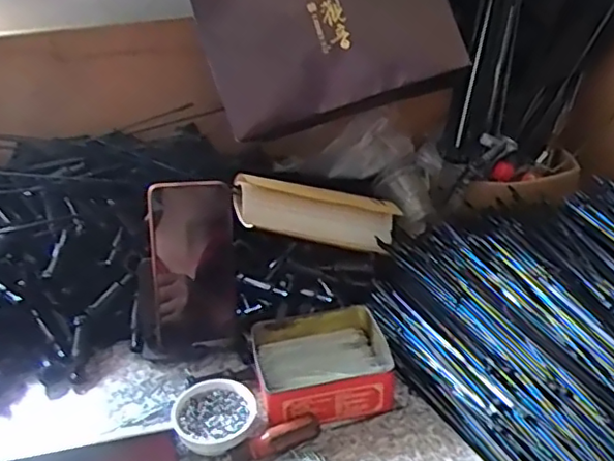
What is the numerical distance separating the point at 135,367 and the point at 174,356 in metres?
0.041

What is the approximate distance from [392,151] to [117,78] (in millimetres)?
389

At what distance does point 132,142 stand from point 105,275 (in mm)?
181

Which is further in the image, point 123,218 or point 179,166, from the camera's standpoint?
point 179,166

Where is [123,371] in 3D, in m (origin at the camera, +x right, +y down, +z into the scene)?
(-0.191, 0.147, 0.671)

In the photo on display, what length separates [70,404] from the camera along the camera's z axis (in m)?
0.646

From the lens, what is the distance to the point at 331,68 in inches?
28.70

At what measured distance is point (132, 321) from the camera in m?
0.697

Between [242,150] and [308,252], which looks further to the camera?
[242,150]

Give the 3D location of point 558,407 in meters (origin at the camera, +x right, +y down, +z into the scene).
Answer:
(0.198, 0.139, 0.507)

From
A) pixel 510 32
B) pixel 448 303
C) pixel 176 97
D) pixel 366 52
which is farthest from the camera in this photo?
pixel 176 97

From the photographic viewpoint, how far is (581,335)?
0.545m

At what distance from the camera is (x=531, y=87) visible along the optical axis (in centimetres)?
83.6

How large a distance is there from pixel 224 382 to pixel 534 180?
1.514 feet

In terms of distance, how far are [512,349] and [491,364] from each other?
0.075 ft

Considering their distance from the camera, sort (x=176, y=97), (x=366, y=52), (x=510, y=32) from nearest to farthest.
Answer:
(x=366, y=52) < (x=510, y=32) < (x=176, y=97)

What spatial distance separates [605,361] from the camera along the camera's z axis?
20.40 inches

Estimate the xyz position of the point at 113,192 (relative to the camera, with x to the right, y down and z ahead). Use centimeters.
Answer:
(-23.0, -4.5, 76.4)

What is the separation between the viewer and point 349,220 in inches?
31.37

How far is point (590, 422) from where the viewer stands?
0.482 m

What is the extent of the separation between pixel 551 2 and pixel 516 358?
49.4 cm

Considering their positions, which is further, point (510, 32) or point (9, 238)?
point (510, 32)

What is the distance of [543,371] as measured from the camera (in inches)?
21.02
